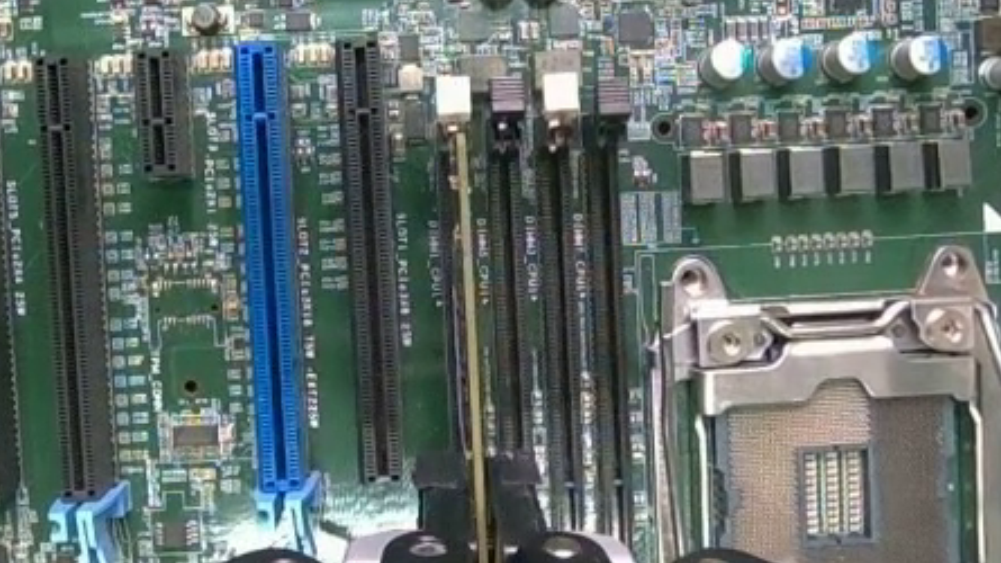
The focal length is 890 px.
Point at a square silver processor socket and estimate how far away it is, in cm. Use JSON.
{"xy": [835, 483], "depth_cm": 18.7}
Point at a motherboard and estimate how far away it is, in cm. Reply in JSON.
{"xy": [187, 374], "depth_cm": 18.8}
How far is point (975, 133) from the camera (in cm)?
18.9
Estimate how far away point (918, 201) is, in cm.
18.9
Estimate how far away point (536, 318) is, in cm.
18.7
